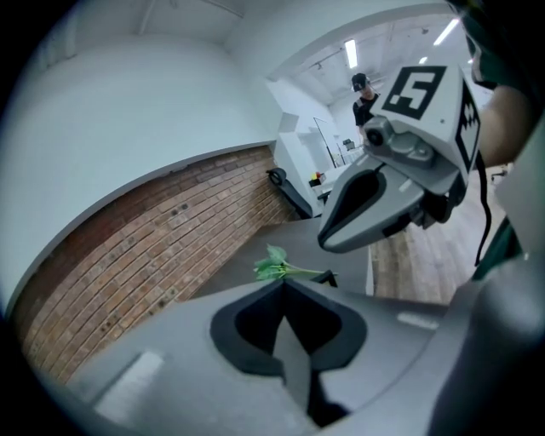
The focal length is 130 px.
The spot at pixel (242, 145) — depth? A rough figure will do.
3 ft or so.

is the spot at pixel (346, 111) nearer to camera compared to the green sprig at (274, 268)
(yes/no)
No.

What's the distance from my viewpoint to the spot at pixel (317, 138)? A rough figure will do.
7 ft from the camera.

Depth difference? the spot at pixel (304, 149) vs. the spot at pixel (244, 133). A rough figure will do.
by 3 ft

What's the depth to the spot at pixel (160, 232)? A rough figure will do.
It's roughly 2 ft from the lens.

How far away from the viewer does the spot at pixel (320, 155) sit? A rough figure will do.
7 ft or so.

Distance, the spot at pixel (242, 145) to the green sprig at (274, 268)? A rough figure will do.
3 ft or so.

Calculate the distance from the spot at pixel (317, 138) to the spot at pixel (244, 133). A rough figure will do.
roughly 6 ft

